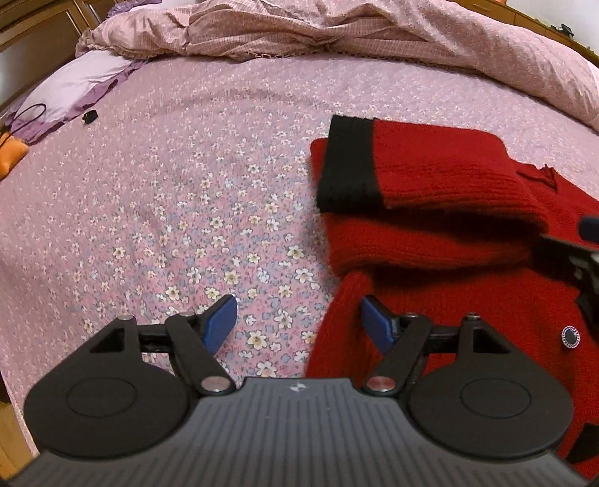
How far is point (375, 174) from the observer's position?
7.02 inches

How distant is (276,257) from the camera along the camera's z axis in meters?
0.198

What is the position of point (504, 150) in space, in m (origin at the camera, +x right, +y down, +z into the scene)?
(0.181, -0.075, 0.189)

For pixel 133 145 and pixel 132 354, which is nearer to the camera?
pixel 132 354

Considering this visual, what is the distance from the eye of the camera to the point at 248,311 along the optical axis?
0.174 m

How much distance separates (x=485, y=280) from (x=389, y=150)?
12.1cm

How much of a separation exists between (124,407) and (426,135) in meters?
0.247

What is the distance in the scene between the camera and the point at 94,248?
0.201m

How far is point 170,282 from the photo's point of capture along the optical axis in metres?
0.185

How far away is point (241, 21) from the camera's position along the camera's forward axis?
1.464 feet

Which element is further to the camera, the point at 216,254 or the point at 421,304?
the point at 216,254

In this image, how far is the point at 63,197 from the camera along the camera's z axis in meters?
0.248

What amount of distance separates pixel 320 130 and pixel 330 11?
0.360 metres

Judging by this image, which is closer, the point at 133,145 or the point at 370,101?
the point at 133,145

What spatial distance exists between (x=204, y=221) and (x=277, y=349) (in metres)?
0.120

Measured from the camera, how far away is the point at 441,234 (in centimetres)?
16.4

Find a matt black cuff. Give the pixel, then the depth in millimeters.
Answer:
(348, 165), 188 millimeters

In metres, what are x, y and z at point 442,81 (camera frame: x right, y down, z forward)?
(0.278, -0.299, 0.430)
